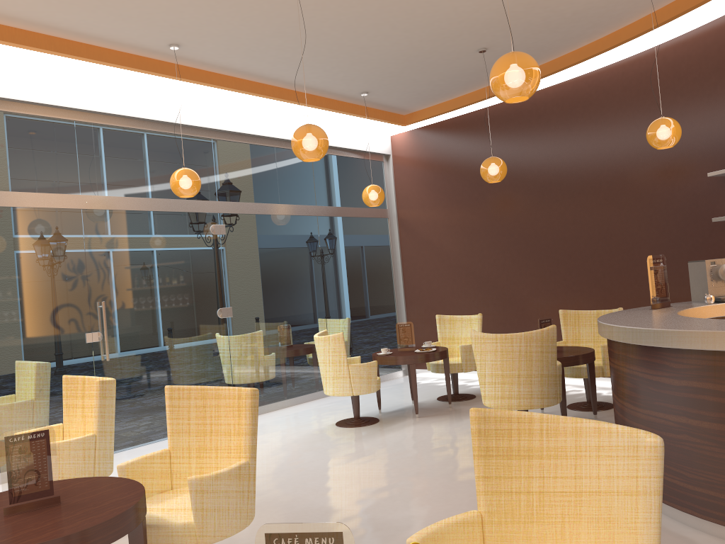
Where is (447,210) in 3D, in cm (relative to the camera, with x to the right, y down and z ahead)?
(125, -92, 930)

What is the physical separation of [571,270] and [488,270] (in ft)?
4.14

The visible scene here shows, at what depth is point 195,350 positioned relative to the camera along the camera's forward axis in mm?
7171

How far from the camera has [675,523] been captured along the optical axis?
3.52 metres

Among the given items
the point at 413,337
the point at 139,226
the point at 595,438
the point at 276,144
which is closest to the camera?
the point at 595,438

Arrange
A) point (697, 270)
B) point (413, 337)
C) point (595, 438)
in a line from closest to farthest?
point (595, 438) → point (697, 270) → point (413, 337)

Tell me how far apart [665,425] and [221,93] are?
5907 millimetres

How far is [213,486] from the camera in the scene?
9.54 ft

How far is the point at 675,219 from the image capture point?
6.79 m

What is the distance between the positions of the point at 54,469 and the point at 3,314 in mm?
3689

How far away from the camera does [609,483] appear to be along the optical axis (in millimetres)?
1920

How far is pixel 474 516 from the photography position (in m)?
2.13

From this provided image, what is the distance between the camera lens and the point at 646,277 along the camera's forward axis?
7.13 m

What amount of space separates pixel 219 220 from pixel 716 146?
546 centimetres

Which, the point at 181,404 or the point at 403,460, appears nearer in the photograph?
the point at 181,404

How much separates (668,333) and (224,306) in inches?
208

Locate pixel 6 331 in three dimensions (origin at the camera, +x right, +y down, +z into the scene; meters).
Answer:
(-3.25, 0.55, 5.74)

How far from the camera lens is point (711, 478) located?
10.7 ft

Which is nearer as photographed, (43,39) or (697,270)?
(697,270)

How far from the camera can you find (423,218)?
9.61 m

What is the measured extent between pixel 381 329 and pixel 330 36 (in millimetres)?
4643

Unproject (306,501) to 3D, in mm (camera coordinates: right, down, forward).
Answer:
(-398, 1618, 4435)

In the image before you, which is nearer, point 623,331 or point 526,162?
point 623,331
